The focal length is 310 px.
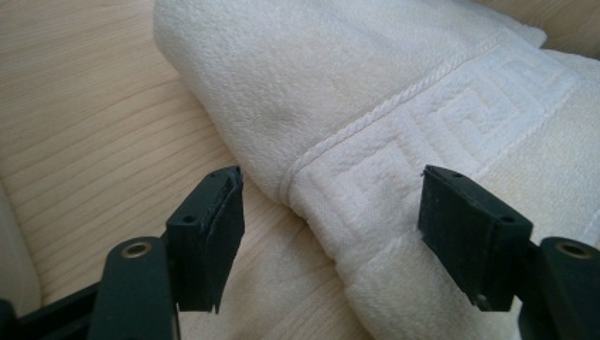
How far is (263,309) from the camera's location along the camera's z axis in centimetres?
11.9

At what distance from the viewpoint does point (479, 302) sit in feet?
0.239

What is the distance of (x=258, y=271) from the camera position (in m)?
0.127

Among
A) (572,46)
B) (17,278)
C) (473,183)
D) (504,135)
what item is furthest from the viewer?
(572,46)

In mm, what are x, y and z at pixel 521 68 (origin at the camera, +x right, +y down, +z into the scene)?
(116, -53, 159)

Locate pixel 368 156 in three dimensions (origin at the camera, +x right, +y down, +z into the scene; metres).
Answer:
(0.027, -0.005, 0.123)

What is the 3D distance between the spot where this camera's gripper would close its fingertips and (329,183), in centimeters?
0.4

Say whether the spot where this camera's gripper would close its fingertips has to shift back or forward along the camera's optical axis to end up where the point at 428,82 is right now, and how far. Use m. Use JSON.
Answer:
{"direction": "forward", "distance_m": 0.026}

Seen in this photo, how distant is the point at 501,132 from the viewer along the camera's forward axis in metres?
0.141

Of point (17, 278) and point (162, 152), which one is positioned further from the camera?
point (162, 152)

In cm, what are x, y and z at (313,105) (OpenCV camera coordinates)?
(0.5, -2.6, 12.3)

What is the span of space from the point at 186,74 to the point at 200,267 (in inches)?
4.00

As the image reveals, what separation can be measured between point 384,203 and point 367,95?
0.051 meters

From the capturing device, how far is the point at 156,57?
0.633 feet

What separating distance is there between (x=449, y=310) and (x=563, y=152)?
0.109 meters

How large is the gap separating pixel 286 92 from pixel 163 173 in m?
0.073

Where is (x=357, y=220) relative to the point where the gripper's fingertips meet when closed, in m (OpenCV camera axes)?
(0.012, 0.011, 0.000)

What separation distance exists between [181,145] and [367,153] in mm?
95

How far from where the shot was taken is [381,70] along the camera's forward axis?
134 millimetres

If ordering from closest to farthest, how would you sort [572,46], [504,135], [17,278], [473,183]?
[473,183]
[17,278]
[504,135]
[572,46]

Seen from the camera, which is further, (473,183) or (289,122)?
(289,122)

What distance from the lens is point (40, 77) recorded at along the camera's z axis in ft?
0.581

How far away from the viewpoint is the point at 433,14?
16.5 cm

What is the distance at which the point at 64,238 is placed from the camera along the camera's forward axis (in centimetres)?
12.9

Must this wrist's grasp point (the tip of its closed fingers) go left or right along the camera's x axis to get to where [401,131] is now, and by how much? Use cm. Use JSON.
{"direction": "right", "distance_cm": 3.3}

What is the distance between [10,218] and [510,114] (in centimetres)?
22.8

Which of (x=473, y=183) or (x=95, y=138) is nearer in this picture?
(x=473, y=183)
